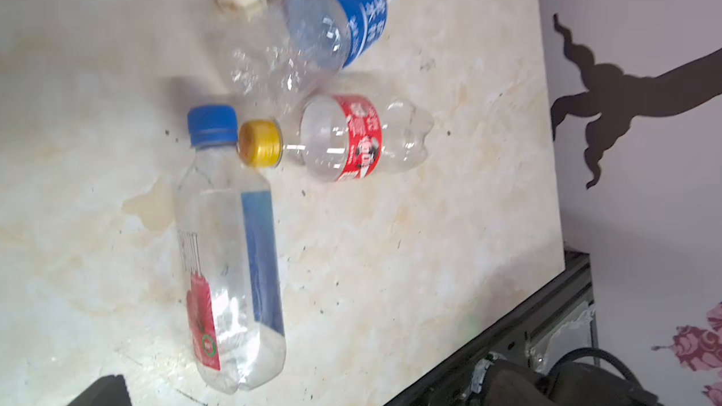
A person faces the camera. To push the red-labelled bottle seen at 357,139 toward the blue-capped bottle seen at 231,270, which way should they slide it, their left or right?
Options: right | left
right

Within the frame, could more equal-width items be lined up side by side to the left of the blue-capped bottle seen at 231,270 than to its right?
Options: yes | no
no

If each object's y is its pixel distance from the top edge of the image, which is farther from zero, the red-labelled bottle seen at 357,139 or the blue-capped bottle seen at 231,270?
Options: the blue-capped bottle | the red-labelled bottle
the blue-capped bottle

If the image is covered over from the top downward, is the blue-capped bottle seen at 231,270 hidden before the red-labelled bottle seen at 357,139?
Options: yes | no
no

